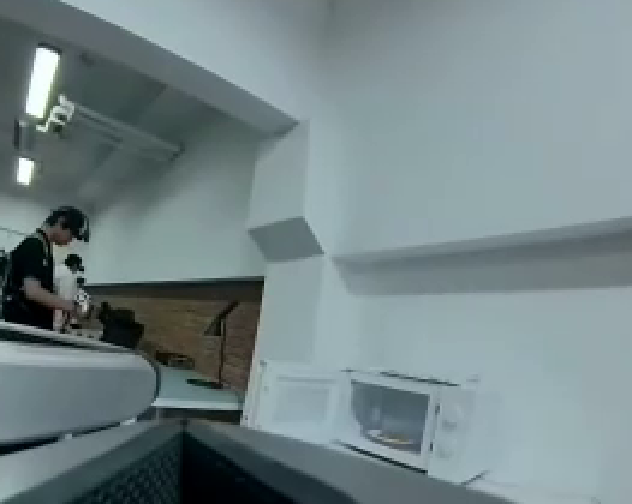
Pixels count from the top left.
Looking through the camera, the surface at (8, 190) is about four hundred forty-nine centimetres away.
The surface at (263, 85) sits one hundred sixty-four centimetres from the camera.
The distance between the lens and the surface at (299, 411) is one hundred seven centimetres.
